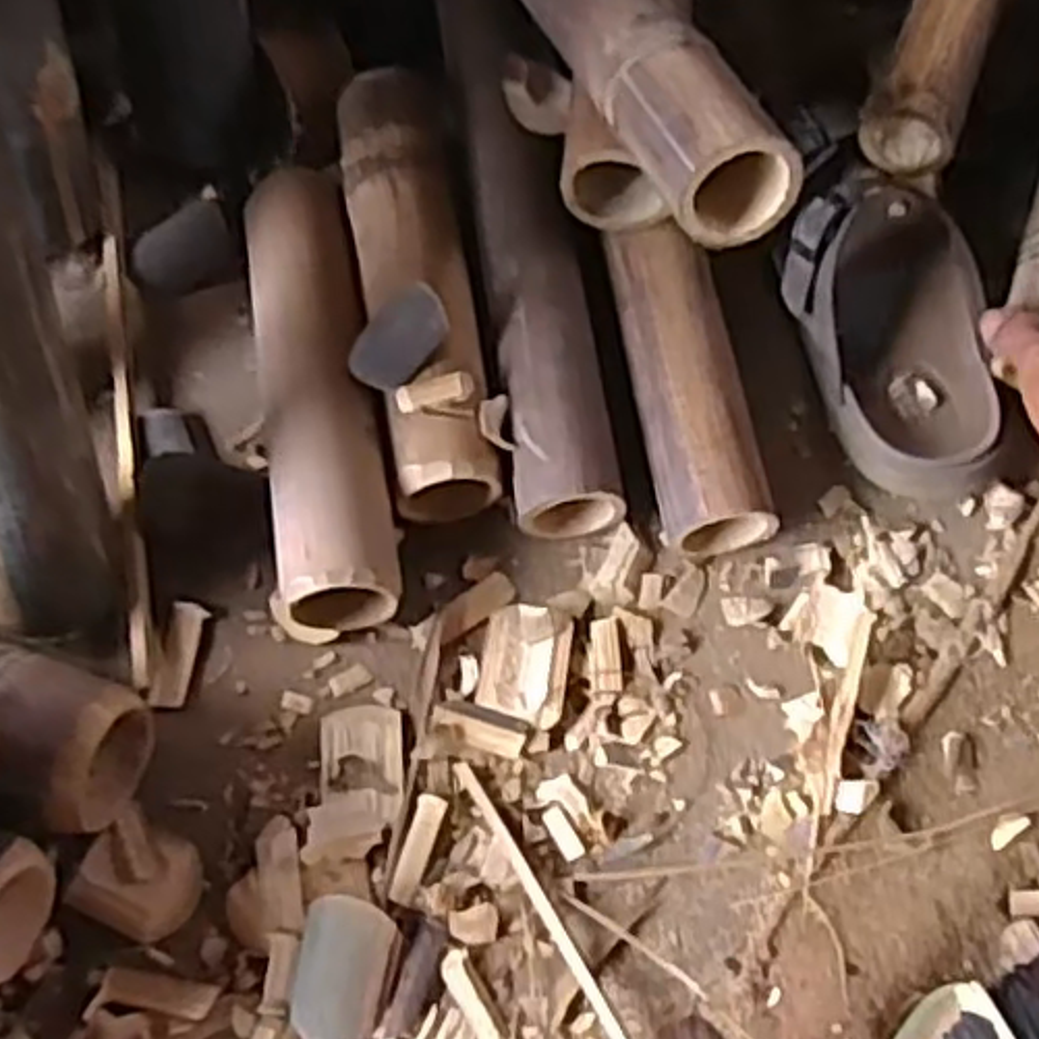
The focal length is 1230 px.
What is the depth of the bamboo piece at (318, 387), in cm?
62.1
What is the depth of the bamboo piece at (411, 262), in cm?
64.5
